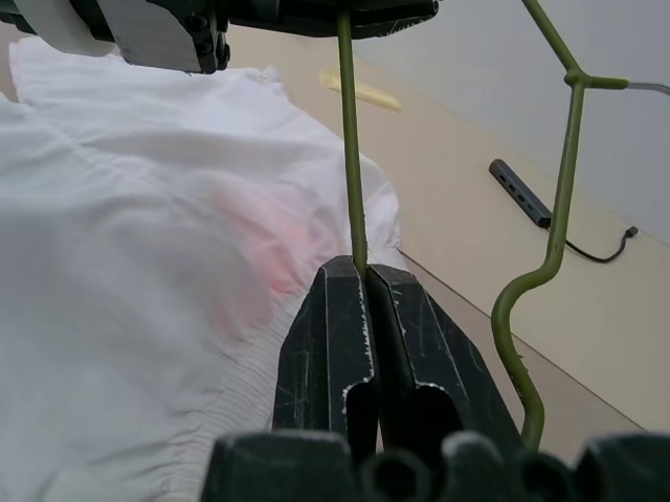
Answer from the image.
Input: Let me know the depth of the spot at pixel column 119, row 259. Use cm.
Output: about 23 cm
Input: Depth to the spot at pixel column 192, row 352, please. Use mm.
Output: about 206 mm
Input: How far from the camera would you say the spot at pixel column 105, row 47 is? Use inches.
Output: about 6 in
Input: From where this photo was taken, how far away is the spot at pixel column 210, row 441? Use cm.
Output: about 18 cm
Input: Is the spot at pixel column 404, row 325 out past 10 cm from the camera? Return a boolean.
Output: false
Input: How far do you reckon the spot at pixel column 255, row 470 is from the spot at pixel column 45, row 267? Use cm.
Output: about 22 cm
